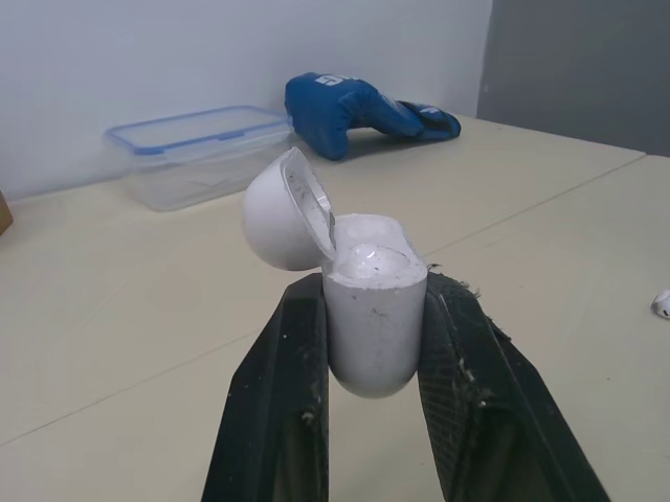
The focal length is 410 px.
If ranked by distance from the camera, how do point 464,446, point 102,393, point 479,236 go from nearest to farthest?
point 464,446
point 102,393
point 479,236

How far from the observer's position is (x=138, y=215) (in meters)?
0.459

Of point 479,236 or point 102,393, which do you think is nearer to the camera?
point 102,393

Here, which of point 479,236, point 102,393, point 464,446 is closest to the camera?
point 464,446

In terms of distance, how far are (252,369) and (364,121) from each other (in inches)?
23.06

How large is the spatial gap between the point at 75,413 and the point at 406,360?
22.6cm

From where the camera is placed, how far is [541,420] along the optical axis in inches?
2.31

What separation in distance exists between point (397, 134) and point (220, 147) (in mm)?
293

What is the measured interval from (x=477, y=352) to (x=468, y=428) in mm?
12

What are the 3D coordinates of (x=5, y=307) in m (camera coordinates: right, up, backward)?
(-0.259, -0.045, -0.313)

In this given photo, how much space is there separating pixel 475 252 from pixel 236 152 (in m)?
0.313

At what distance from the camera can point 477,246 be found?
1.186 ft

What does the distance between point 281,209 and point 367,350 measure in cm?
3.1

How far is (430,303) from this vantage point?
0.076 meters

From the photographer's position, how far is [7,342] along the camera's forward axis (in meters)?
0.275

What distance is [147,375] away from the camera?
247 millimetres

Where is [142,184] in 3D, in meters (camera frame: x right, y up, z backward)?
(-0.214, 0.076, -0.452)

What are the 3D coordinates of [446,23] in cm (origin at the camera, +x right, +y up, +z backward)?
(23.1, 46.2, -79.9)

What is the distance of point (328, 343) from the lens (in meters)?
0.082

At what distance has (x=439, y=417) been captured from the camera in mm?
70

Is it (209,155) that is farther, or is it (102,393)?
(209,155)

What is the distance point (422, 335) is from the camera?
0.080m

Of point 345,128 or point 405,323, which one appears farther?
point 345,128
